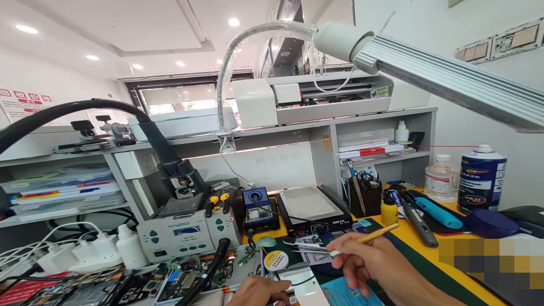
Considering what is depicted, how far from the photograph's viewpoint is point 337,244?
250mm

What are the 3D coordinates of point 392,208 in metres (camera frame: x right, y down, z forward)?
(0.284, 0.172, 0.395)

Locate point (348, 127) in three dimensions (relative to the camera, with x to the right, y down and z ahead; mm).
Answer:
(245, -108, 527)

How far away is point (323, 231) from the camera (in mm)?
395

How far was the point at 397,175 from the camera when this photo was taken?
25.11 inches

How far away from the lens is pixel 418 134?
51.5cm

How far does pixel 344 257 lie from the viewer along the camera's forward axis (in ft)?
0.848

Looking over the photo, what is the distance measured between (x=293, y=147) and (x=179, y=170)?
378mm

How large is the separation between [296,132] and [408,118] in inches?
14.67

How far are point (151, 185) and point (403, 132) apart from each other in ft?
2.578

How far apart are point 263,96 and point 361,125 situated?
35.7cm

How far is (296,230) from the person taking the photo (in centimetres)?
40.2

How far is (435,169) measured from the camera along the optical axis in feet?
1.542

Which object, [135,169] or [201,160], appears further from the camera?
[201,160]

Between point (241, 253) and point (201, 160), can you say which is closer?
point (241, 253)

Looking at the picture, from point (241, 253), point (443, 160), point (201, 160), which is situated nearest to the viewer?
point (241, 253)

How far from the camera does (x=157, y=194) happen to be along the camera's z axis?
0.477 m

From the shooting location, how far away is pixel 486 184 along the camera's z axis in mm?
363

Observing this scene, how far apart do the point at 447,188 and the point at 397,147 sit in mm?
192

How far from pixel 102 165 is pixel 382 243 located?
2.061 ft

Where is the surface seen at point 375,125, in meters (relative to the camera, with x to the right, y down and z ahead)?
(0.340, -0.121, 0.538)

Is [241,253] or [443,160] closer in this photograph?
[241,253]

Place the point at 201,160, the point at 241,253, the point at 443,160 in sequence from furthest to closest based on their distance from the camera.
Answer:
the point at 201,160 > the point at 443,160 > the point at 241,253
